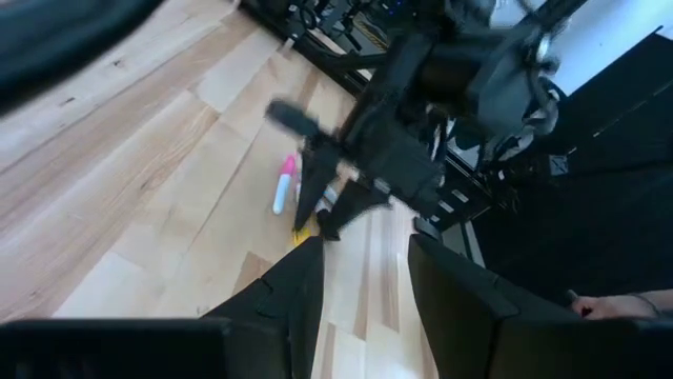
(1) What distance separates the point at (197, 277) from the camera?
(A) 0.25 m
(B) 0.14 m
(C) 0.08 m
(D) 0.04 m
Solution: A
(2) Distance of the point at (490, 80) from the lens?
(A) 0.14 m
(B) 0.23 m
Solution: B
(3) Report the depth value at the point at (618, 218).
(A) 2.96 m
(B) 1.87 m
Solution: B
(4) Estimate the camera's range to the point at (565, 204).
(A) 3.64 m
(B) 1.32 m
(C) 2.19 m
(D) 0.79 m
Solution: C
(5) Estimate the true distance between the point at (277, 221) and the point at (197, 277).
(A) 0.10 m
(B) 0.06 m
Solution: A
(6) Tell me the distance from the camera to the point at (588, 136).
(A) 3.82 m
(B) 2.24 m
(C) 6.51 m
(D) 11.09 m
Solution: B
